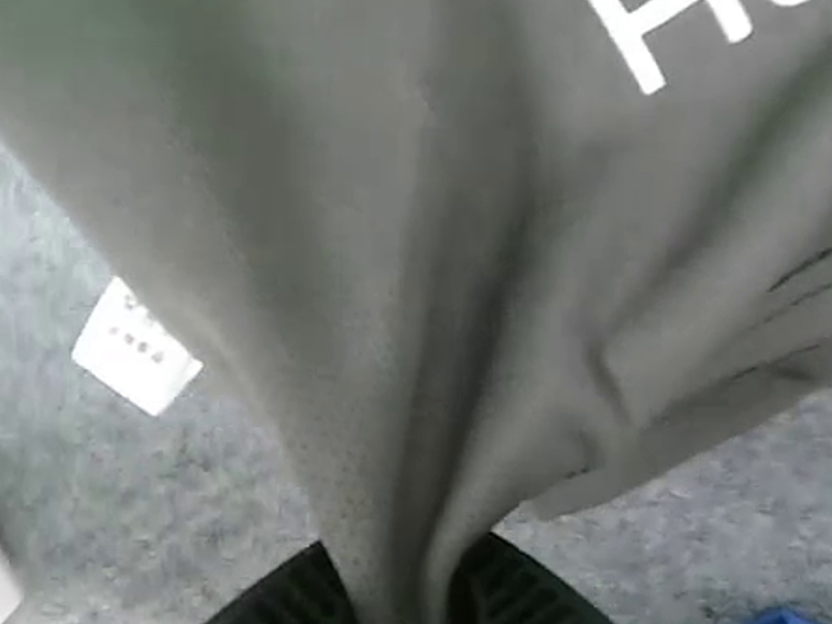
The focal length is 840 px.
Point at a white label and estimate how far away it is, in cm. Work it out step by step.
Position in the image: (135, 347)
Edges: (90, 314), (179, 394)
Apparent size = √((179 − 90)² + (394 − 314)²) = 120 px
Physical size ≈ 2.6 cm
Depth = focal length × physical size / apparent size = 840 × 2.6 / 120 = 18.2 cm
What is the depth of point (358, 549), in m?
0.12
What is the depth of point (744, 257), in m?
0.13
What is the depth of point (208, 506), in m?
0.21
